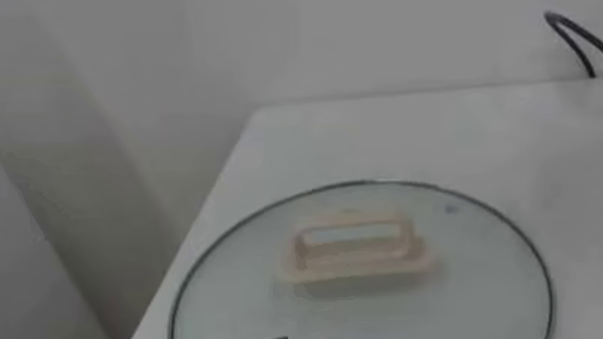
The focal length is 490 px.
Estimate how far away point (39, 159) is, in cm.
72.5
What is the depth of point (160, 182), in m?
0.750
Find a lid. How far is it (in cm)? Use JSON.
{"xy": [387, 272], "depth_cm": 34.2}
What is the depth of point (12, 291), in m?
0.599
